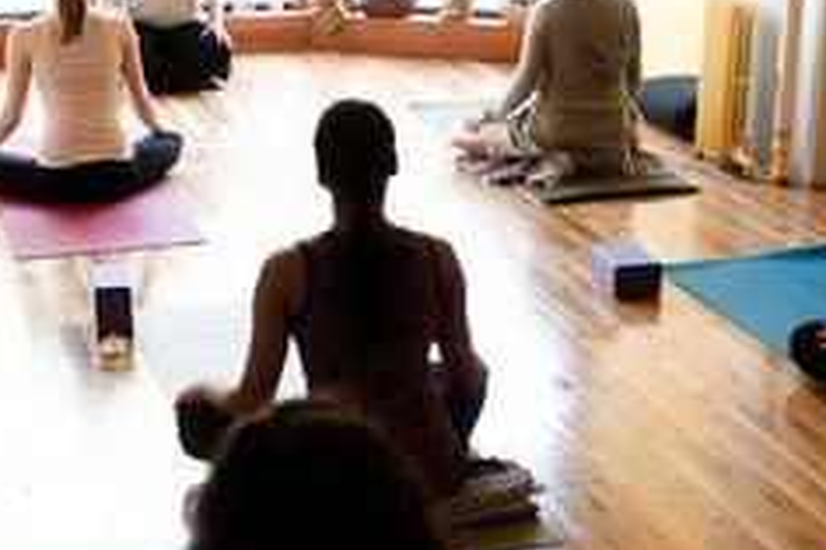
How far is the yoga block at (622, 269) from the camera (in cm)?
472.3
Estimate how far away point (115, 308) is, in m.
4.273
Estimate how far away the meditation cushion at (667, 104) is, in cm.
677.0
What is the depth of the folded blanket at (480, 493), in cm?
336.7
